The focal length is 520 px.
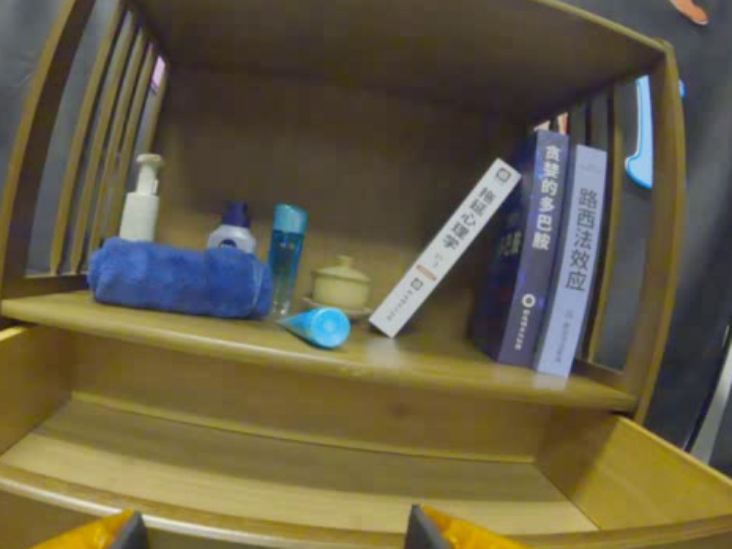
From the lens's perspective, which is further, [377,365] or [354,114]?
[354,114]

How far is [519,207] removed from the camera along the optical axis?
531mm

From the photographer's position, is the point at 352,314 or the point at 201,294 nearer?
the point at 201,294

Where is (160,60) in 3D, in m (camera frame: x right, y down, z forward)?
(-0.267, -0.347, 0.617)

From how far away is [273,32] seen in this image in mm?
535

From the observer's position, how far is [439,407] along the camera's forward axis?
459 millimetres

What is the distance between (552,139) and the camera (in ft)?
1.622

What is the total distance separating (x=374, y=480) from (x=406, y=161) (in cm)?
49.1

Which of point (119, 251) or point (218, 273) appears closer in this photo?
point (119, 251)

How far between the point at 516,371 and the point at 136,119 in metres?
0.534

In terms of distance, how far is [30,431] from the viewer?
332mm

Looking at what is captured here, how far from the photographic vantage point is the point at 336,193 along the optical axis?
2.280ft

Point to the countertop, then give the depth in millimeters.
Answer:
[399,362], 400 millimeters

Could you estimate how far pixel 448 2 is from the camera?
16.77 inches

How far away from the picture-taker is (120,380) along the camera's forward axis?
1.370 feet

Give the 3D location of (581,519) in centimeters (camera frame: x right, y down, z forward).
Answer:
(19.5, 23.1, 36.9)

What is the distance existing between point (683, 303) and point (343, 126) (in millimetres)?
716

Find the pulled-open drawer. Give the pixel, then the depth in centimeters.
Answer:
(273, 475), 37.1 centimeters

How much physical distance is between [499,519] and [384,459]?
5.03 inches
